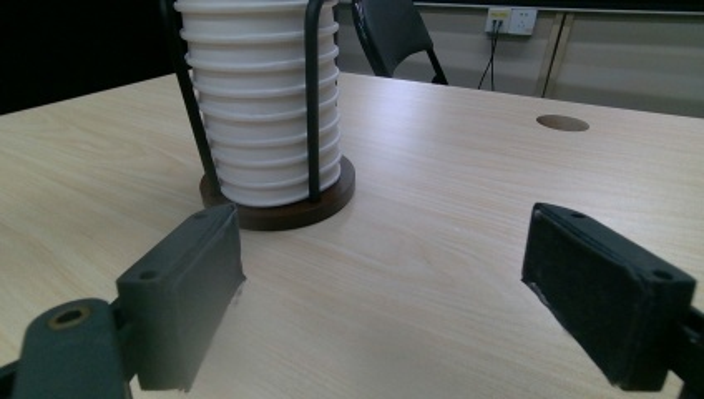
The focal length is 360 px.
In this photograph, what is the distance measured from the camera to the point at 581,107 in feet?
1.368

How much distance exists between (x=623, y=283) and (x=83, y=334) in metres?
0.092

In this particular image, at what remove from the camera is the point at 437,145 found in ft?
1.065

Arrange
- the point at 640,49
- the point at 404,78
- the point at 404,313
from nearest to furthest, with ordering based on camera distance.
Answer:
1. the point at 404,313
2. the point at 640,49
3. the point at 404,78

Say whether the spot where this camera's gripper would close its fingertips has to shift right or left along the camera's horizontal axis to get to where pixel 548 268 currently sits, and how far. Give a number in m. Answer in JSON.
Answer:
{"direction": "right", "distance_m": 0.040}

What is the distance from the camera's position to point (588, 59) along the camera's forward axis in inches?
52.23

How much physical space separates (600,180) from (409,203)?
0.150m

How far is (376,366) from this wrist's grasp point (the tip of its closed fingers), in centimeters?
6.6

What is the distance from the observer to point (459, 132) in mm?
350

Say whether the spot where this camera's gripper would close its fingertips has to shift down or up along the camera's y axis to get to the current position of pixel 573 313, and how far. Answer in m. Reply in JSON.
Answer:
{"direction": "down", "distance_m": 0.019}

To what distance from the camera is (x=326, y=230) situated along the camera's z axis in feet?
0.716

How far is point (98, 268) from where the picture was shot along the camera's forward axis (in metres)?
0.190

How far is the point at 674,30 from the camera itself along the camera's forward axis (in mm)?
1197

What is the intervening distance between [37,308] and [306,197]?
0.141m

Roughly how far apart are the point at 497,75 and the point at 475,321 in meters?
1.545

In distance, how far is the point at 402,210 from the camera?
236mm

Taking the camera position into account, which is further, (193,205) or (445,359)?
(193,205)

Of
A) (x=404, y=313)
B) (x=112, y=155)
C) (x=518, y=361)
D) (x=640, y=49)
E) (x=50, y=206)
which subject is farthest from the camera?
(x=640, y=49)

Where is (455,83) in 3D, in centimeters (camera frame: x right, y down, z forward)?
(45.2, -49.8, 156.1)

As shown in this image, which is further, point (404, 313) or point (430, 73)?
point (430, 73)

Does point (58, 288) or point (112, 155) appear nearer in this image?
point (58, 288)

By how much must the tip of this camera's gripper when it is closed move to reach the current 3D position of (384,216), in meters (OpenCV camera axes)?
(0.012, 0.005, 0.117)

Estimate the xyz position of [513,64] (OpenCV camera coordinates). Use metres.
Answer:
(0.651, -0.540, 1.438)

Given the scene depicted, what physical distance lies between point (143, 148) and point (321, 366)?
10.80 inches

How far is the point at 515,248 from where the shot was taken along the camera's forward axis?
0.202 m

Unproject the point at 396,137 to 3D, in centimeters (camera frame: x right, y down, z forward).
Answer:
(4.2, -5.8, 34.0)

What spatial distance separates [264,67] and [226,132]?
0.045 metres
